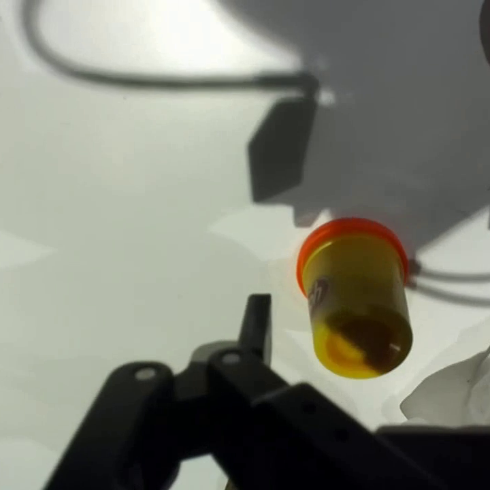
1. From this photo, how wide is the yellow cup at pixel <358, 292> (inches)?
Approximately 1.5 in.
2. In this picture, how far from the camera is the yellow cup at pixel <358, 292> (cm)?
Estimated at 18.1 cm.
